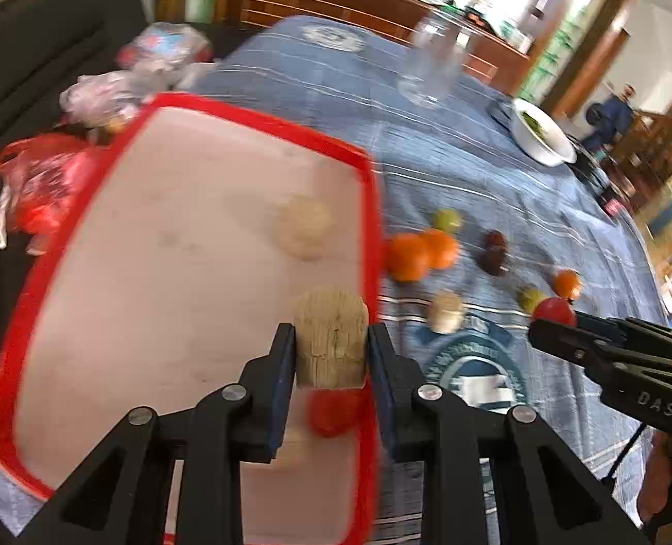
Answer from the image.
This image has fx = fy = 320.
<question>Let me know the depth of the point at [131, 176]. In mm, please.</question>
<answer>Around 193 mm.</answer>
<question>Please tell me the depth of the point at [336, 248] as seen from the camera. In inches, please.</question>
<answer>Estimated at 9.3 in.</answer>
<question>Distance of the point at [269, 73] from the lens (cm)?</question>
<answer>Approximately 33.9 cm.</answer>
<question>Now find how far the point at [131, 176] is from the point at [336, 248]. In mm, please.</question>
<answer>About 167 mm, straight-line.</answer>
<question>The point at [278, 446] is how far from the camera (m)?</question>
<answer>Roughly 0.074 m.</answer>
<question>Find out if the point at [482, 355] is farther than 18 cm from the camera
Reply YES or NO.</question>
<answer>YES</answer>
